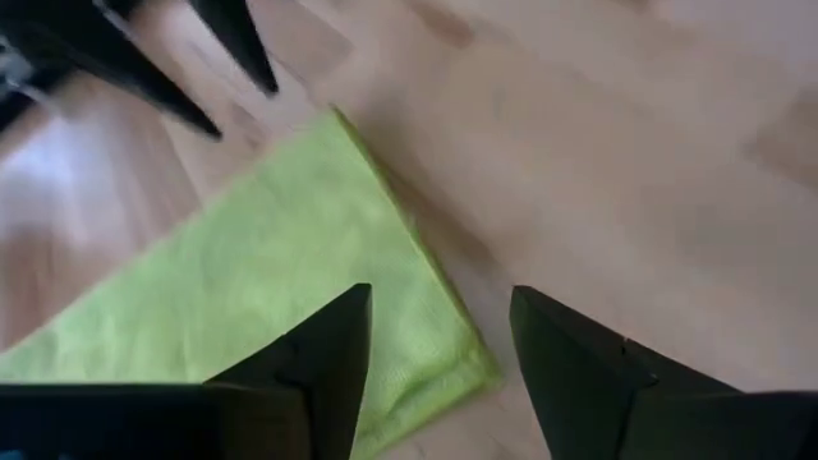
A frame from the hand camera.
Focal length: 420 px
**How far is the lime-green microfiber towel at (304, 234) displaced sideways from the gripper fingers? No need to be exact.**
left 6 centimetres

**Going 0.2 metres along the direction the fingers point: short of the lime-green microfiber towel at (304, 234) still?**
no

